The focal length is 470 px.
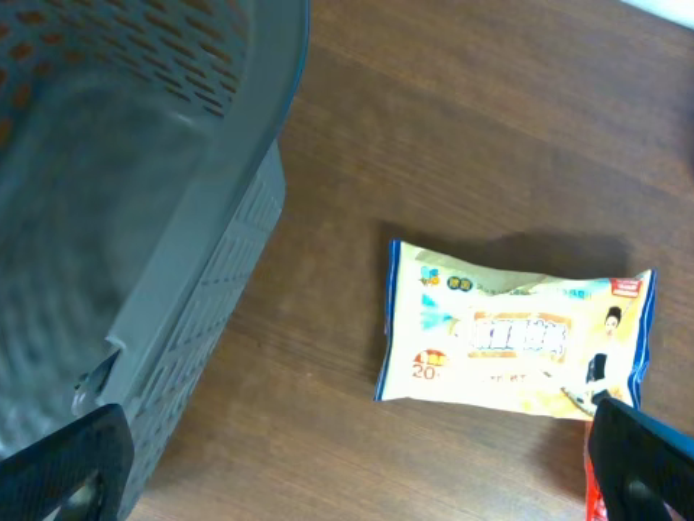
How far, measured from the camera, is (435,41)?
1.414 feet

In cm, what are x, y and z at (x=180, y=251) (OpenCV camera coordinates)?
(-5.6, -0.3, 15.9)

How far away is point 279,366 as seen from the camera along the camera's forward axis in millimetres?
422

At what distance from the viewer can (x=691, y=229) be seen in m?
0.414

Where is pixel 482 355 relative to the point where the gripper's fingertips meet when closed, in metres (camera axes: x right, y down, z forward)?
(0.109, 0.044, 0.287)

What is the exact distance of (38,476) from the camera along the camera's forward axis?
0.071 metres

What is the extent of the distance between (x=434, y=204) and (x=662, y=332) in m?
0.236

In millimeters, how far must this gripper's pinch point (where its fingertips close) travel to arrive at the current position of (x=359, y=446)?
347

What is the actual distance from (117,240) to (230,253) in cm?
18.8

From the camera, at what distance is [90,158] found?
0.408m

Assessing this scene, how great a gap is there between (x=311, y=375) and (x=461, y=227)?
0.189 metres

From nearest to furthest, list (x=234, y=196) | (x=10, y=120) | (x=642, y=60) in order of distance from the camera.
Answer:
(x=234, y=196), (x=10, y=120), (x=642, y=60)

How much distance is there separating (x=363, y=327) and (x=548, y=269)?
175mm

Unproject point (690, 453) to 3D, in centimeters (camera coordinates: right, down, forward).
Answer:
(5.2, 2.9, 6.8)

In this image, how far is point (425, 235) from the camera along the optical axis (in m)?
0.423

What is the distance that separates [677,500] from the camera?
0.069m

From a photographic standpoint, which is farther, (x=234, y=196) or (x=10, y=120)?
(x=10, y=120)

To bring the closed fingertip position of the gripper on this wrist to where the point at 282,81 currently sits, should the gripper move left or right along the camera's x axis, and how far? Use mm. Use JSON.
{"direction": "left", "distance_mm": 25}

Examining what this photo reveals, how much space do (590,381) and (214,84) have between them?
373 mm

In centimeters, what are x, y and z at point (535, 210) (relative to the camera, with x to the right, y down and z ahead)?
(17.2, -4.5, 42.0)

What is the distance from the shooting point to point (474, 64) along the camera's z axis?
42.9 centimetres

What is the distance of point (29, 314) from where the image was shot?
0.405m

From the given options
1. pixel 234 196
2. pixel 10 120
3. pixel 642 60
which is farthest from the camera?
pixel 642 60

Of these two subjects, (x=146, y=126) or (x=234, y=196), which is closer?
(x=234, y=196)

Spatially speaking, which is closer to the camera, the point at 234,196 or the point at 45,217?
the point at 234,196

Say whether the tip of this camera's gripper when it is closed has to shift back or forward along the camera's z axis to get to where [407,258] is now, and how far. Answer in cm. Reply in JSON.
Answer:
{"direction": "forward", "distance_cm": 29.4}

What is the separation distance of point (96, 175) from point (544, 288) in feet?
1.268
